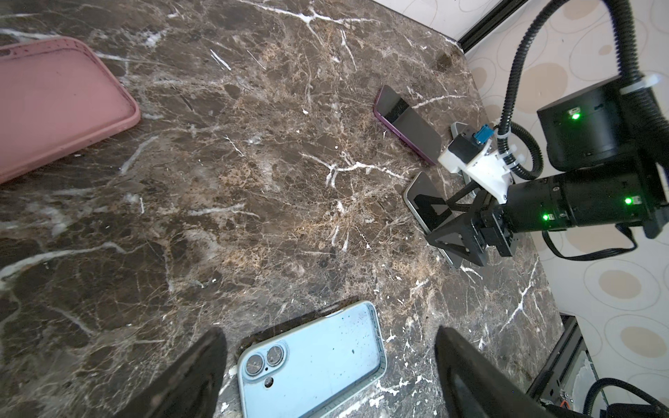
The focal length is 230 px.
The pink case at pixel x=66, y=103 sits, compared with the phone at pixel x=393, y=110, to the left in the photo.
For the light blue case at pixel x=333, y=360 to end up where the pink case at pixel x=66, y=103 is, the camera-frame move is 20.2 centimetres left, 21.6 centimetres up and 5.8 centimetres back.
The way the phone must go, vertically in the frame, to land at the light blue case at pixel x=333, y=360 is down.
